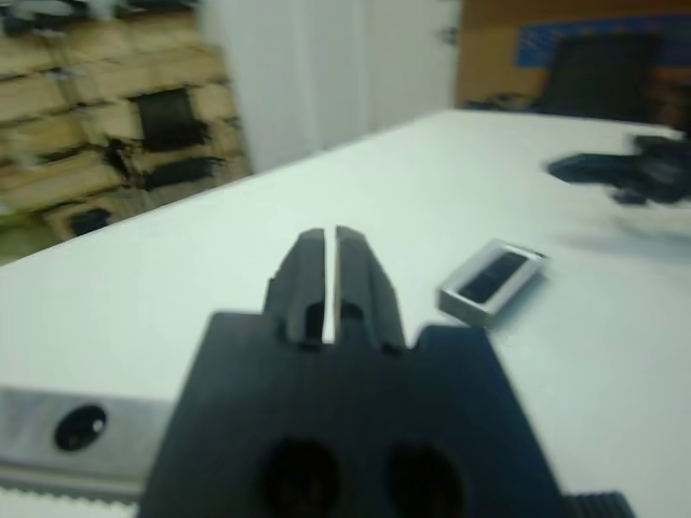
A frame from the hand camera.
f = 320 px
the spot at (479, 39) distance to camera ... 85.9 in
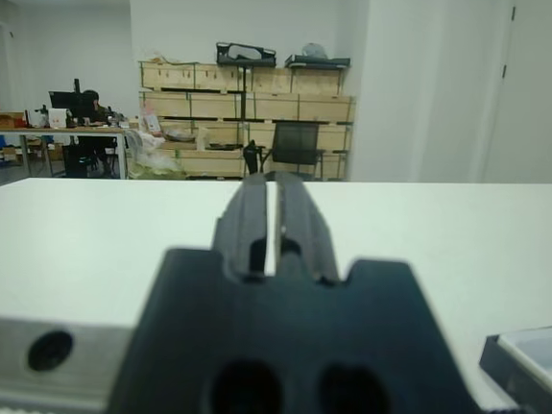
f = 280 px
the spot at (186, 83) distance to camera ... 105.5 in
